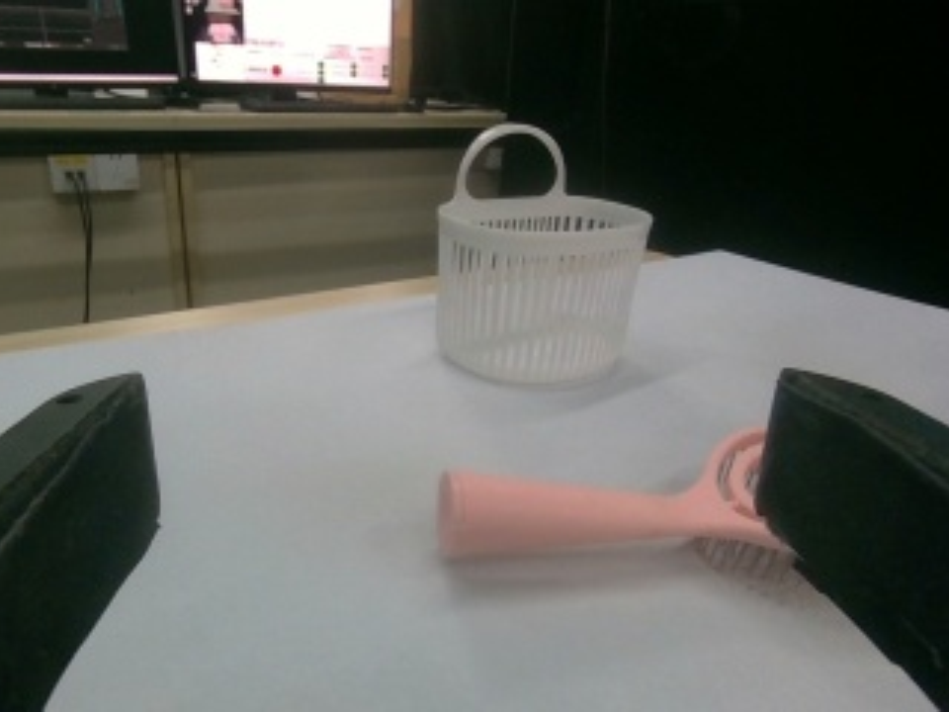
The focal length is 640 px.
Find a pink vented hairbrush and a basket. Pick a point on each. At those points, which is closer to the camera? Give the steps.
Pink vented hairbrush: pixel (508, 514), depth: about 22.3 cm
Basket: pixel (541, 256), depth: about 34.1 cm
Compare the depths: 22.3 < 34.1
Answer: pink vented hairbrush
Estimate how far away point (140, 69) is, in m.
1.58
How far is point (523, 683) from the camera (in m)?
0.20
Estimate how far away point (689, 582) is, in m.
0.24
